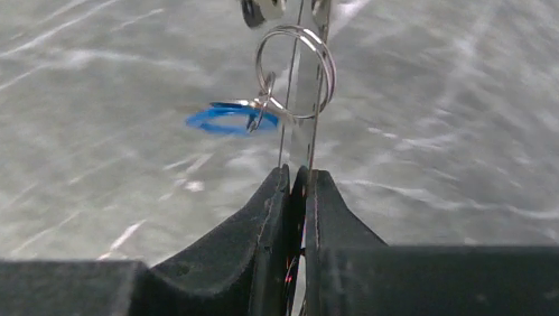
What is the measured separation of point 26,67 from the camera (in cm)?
33.8

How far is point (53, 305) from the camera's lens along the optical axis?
0.116 feet

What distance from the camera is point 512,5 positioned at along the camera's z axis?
336 millimetres

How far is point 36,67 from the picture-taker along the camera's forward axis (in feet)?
1.11

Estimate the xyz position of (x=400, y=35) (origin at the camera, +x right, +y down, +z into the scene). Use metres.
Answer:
(0.086, -0.087, 0.334)

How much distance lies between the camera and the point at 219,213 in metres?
0.31

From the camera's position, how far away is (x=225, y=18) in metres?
0.34

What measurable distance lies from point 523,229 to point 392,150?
0.320ft

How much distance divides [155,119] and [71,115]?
0.180 feet

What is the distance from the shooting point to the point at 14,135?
1.077 feet

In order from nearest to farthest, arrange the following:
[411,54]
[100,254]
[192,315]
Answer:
[192,315] → [100,254] → [411,54]

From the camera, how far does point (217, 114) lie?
32.6cm

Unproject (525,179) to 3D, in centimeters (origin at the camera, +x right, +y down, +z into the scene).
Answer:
(16.3, 1.5, 31.0)

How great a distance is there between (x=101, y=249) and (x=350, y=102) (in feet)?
0.60

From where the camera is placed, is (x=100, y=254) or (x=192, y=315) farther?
(x=100, y=254)

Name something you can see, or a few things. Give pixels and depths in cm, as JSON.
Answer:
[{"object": "blue-headed key", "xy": [224, 119], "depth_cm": 32.6}]

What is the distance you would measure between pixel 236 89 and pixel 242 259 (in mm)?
254

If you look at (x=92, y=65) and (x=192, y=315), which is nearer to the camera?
(x=192, y=315)
